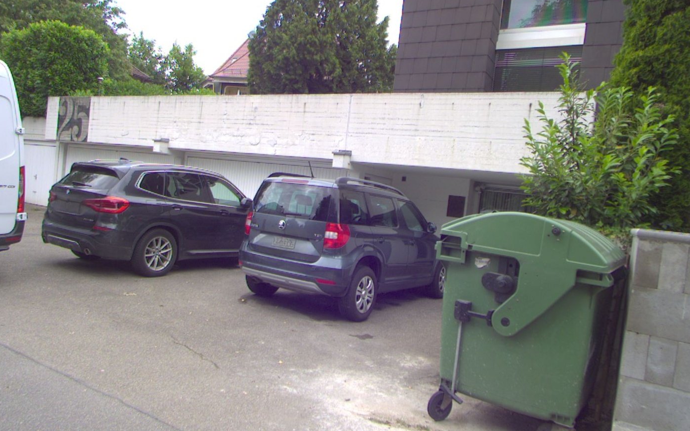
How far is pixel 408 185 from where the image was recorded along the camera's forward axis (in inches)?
462

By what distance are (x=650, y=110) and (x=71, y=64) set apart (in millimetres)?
16119

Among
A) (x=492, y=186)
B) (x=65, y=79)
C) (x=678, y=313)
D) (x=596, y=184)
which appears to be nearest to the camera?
(x=678, y=313)

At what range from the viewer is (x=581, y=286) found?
2.91m

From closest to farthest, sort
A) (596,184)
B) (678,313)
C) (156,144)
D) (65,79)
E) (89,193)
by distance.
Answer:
1. (678,313)
2. (596,184)
3. (89,193)
4. (156,144)
5. (65,79)

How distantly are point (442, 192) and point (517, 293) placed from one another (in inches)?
333

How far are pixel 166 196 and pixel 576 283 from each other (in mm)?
6083

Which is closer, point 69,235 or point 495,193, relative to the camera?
point 69,235

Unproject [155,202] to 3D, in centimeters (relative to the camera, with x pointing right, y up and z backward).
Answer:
(-278, 19, -709)

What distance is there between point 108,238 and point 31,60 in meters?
12.3

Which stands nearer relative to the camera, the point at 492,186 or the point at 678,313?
the point at 678,313

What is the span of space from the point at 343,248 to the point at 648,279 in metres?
3.31

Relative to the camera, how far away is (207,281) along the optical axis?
7.32 metres

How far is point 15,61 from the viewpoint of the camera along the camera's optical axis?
16.2 meters

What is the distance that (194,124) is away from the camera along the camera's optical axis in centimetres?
1205

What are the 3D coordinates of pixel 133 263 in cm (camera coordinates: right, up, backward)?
(-302, -65, -688)

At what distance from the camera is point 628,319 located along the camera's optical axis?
3.49m

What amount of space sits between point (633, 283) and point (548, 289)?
76 cm

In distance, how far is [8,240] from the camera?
577 centimetres

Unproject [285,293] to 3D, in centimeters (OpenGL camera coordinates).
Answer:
(-89, -110, -717)

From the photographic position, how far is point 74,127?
14.4m

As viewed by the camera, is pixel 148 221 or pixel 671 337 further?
pixel 148 221

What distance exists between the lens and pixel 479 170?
342 inches
